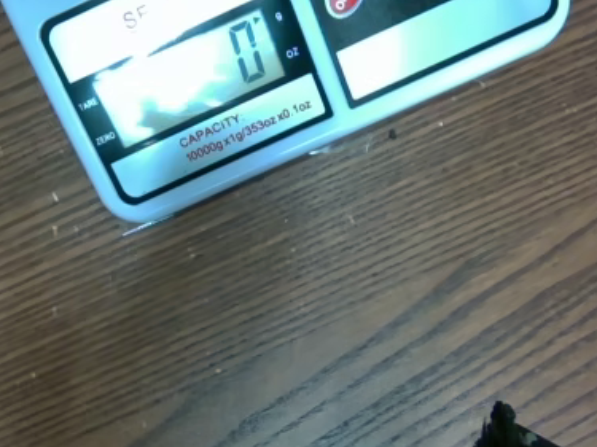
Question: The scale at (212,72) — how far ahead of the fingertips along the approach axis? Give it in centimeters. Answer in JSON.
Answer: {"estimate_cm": 9}

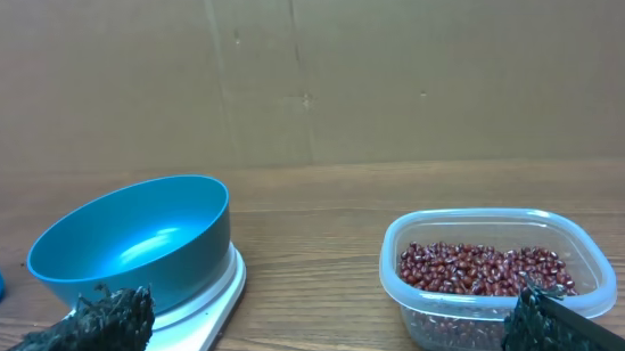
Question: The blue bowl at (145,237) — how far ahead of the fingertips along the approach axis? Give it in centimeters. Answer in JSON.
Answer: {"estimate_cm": 26}

